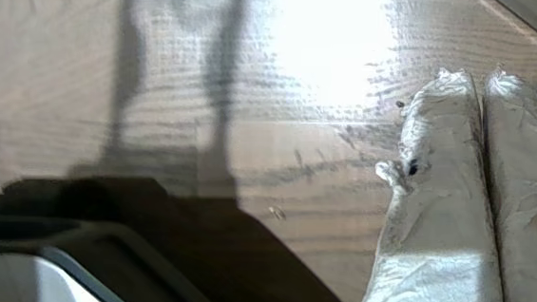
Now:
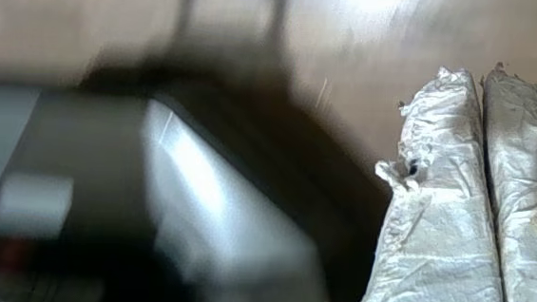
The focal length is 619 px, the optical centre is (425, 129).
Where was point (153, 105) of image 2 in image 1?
[42, 261]
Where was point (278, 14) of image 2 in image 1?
[219, 137]
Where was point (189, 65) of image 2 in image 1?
[116, 196]
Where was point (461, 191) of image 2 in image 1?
moved
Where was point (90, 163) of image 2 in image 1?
out of view
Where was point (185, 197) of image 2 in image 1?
out of view
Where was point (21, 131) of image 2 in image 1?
out of view
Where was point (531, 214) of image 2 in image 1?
moved
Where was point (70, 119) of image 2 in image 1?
out of view
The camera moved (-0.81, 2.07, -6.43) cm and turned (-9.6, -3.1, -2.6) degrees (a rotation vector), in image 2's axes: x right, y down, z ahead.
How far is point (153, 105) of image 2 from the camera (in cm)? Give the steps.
Match in image 1: (42, 261)
Lens distortion: small
With the camera's turn undone = (42, 261) rotated by (9.6, 3.1, 2.6) degrees = (90, 137)
Disparity in x = 90 − 153 = -63 px
Pixels from centre = 90 − 425 = -335 px
Depth = (focal length × move right − pixels from centre × move ahead) ÷ disparity = (619 × (-0.81) − (-335) × (-6.43)) ÷ (-63) = (-501.39 − 2154.05) ÷ (-63) = -2655.44 ÷ (-63) = 42.1 cm
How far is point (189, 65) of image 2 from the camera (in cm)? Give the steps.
Match in image 1: (116, 196)
Lens distortion: small
With the camera's turn undone = (116, 196) rotated by (9.6, 3.1, 2.6) degrees = (157, 79)
Disparity in x = 157 − 189 = -32 px
Pixels from centre = 157 − 425 = -268 px
Depth = (focal length × move right − pixels from centre × move ahead) ÷ disparity = (619 × (-0.81) − (-268) × (-6.43)) ÷ (-32) = (-501.39 − 1723.24) ÷ (-32) = -2224.63 ÷ (-32) = 69.5 cm
